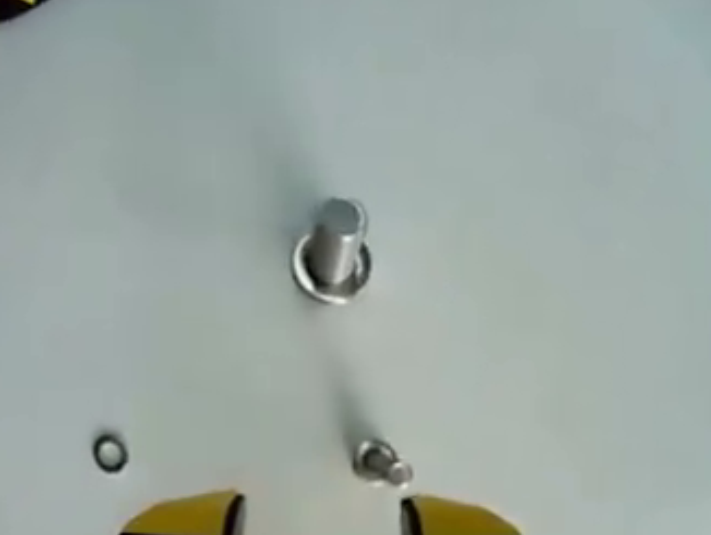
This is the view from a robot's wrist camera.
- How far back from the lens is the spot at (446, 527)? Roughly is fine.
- 8 cm
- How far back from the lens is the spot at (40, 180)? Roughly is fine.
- 22 cm
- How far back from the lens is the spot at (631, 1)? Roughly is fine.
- 37 cm
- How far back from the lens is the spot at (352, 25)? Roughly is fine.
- 28 cm
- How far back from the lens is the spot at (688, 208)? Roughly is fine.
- 28 cm
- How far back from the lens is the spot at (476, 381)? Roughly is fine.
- 22 cm
